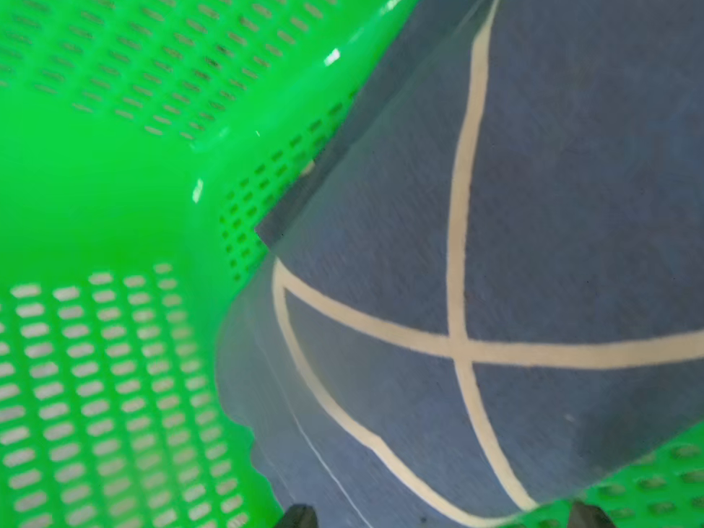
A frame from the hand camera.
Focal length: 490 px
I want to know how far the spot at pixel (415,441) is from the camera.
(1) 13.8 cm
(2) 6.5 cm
(1)
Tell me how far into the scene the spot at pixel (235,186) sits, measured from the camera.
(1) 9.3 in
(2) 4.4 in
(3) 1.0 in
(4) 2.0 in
(1)
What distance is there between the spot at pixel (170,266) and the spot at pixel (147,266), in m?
0.009 m
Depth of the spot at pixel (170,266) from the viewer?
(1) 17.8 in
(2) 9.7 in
(2)
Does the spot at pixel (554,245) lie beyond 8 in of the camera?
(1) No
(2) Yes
(1)
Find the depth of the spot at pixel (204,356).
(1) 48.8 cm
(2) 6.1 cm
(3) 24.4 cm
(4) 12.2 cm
(3)
